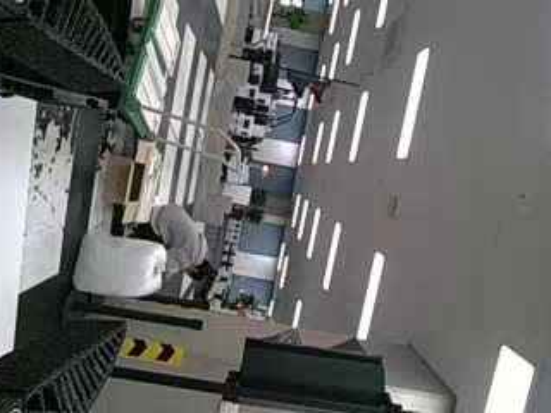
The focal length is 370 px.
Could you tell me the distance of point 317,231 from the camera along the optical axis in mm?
8646

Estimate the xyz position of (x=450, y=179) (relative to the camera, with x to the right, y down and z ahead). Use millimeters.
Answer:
(1525, -234, 3272)

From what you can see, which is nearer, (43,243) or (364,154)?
(43,243)

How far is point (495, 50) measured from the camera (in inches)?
117.15

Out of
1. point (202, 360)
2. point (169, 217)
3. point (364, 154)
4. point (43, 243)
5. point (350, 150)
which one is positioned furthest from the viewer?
point (350, 150)

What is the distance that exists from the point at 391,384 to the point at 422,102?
9.960 ft

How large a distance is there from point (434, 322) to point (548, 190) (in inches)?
55.96

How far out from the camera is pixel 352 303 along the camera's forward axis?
5.283 m

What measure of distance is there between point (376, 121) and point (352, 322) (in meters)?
3.074

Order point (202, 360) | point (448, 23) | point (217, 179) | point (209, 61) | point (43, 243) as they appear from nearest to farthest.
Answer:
point (43, 243)
point (202, 360)
point (448, 23)
point (209, 61)
point (217, 179)

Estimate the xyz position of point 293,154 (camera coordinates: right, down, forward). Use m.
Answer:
(0.599, -1.766, 12.562)

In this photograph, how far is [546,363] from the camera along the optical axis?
6.283 feet

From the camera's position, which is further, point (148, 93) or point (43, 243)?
point (148, 93)

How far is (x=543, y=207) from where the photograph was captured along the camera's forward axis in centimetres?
214.5

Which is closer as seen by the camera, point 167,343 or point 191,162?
point 167,343

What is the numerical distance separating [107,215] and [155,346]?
105.3cm

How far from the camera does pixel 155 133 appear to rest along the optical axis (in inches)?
118.50

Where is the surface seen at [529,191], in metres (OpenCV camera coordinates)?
(1.541, -0.089, 2.271)

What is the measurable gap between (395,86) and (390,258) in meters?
2.526

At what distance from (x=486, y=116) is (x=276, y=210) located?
979.1cm

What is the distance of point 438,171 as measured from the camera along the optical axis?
351.8 cm

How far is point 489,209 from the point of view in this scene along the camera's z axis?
2.629m

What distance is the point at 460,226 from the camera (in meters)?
2.962
